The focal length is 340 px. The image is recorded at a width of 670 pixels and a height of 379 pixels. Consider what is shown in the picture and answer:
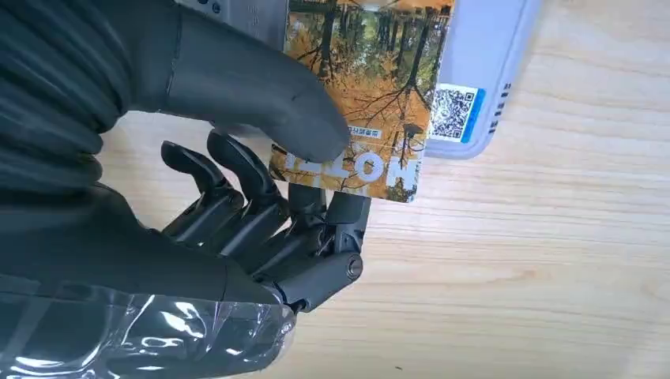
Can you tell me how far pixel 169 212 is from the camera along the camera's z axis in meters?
0.203

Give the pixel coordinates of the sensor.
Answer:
(481, 75)

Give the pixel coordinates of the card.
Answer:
(360, 103)

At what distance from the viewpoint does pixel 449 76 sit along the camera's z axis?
0.127 m

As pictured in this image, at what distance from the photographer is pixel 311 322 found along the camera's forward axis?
251 mm
